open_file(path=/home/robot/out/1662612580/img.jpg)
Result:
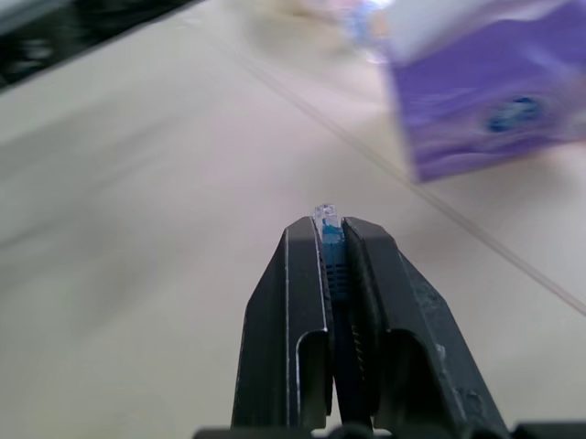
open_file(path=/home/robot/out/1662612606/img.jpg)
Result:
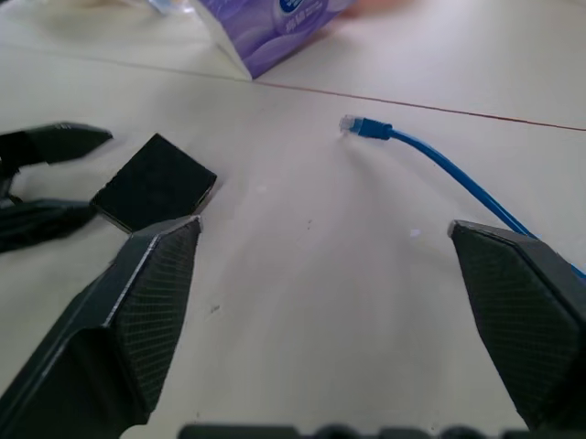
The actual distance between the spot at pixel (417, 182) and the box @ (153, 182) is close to sixteen centimetres.
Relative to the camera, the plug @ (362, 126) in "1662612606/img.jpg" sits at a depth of twenty-two centimetres.
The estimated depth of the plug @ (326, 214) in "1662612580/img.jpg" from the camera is ten centimetres.
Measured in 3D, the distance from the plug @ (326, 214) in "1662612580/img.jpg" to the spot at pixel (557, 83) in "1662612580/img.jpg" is eighteen centimetres.
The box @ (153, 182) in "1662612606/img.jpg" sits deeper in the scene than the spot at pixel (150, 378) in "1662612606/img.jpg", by sixteen centimetres.
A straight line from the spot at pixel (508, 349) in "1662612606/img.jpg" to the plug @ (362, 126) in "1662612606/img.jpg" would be seventeen centimetres long.
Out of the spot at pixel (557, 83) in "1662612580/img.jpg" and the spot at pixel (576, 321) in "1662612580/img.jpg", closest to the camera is the spot at pixel (576, 321) in "1662612580/img.jpg".
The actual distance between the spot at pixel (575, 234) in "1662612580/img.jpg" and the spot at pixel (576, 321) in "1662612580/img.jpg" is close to five centimetres.
